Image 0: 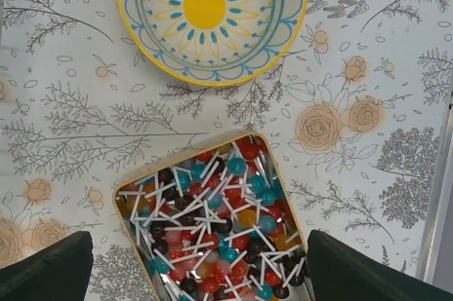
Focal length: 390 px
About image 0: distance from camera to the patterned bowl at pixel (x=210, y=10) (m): 0.28
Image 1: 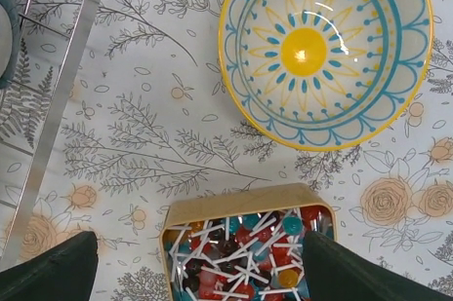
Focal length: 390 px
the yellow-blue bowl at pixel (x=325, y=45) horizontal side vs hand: right
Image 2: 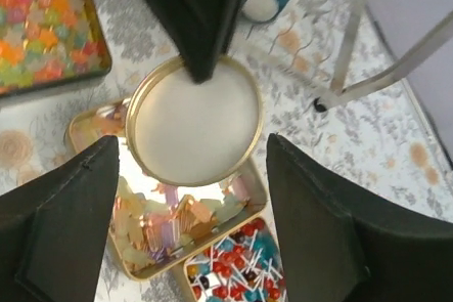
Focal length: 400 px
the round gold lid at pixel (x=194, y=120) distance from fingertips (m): 0.10
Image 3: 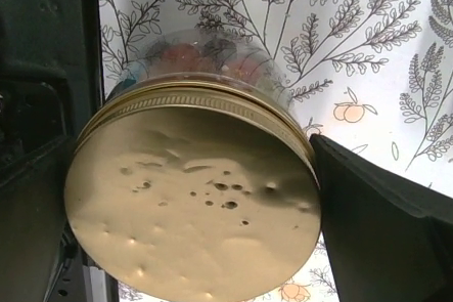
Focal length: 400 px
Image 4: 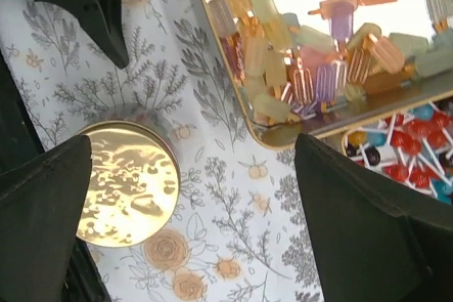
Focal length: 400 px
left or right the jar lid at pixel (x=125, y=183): left
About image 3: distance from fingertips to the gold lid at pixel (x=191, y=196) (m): 0.04
